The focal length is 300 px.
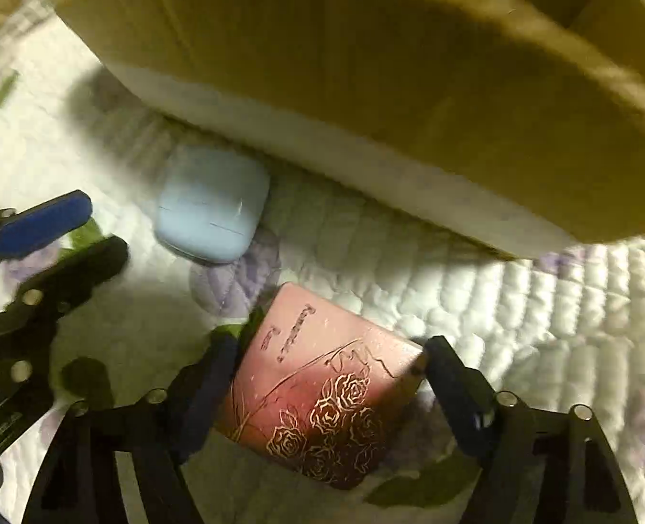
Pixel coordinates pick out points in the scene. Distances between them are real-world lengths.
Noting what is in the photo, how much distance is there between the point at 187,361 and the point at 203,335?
14 millimetres

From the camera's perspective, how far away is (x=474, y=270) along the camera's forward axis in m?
0.115

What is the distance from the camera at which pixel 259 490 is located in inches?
3.81

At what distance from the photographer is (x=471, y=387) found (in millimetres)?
76

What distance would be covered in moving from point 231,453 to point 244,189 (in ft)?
0.368

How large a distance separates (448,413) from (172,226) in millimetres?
126

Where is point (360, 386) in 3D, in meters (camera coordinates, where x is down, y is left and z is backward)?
(0.047, -0.014, -0.102)

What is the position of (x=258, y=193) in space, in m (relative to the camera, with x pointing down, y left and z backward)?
(-0.028, 0.027, -0.118)

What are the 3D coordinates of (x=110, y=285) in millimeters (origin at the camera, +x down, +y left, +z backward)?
(12, 102, -115)

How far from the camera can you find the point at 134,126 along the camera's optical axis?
129 millimetres

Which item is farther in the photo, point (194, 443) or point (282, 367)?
point (282, 367)

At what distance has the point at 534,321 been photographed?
4.02 inches

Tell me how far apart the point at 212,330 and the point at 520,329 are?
132 mm

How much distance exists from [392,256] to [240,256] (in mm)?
63

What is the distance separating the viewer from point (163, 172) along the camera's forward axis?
127 millimetres

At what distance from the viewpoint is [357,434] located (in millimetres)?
97

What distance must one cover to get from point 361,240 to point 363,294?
0.074 ft

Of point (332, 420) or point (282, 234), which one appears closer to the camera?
point (332, 420)

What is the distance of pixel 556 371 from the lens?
84 mm

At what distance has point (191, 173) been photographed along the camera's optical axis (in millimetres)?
115

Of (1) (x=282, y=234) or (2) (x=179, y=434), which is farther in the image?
(1) (x=282, y=234)
